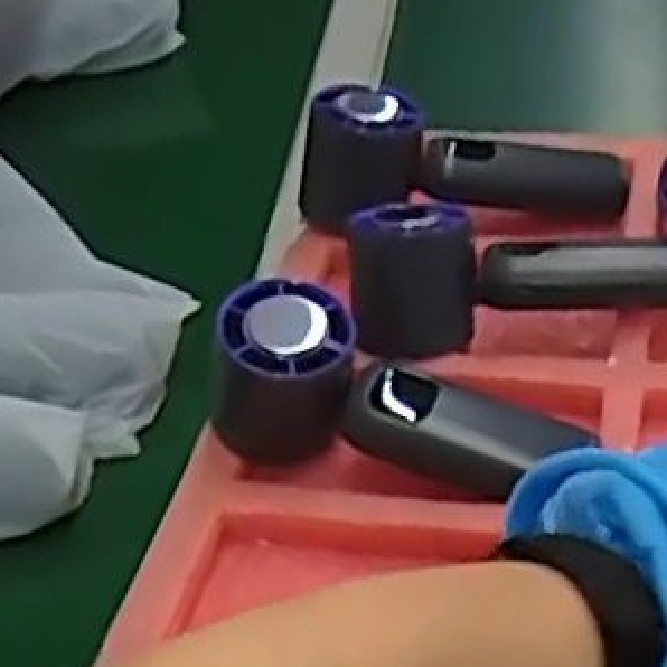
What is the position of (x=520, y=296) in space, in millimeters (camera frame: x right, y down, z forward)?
(79, -16, 558)

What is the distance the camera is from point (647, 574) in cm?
33.3

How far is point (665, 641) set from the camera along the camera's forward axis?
32.3 cm

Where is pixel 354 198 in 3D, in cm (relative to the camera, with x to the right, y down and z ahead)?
(1.0, -6.4, 63.3)

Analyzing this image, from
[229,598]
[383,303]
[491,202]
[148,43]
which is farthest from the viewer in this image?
[148,43]

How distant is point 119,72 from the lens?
33.61 inches

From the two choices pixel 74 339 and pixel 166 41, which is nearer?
pixel 74 339

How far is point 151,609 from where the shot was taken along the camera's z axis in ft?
1.650

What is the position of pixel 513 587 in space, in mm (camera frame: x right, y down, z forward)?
(45, 64, 333)

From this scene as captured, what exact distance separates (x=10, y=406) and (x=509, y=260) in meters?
0.210

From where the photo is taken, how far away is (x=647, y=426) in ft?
1.749

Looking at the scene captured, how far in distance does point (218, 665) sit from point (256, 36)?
2.453 feet

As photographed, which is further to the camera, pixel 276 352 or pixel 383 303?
pixel 383 303

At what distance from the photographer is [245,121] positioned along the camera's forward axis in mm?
942

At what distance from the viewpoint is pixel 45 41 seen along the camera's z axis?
0.821 m

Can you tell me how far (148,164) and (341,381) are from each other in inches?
16.40

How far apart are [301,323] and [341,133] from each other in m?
0.130

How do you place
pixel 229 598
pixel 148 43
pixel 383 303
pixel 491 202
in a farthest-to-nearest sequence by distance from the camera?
pixel 148 43 → pixel 491 202 → pixel 383 303 → pixel 229 598

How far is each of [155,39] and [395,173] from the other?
0.923ft

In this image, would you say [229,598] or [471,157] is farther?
[471,157]

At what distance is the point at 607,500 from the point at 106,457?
11.52 inches

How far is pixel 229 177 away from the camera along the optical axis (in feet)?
3.020

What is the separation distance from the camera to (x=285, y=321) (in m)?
0.519
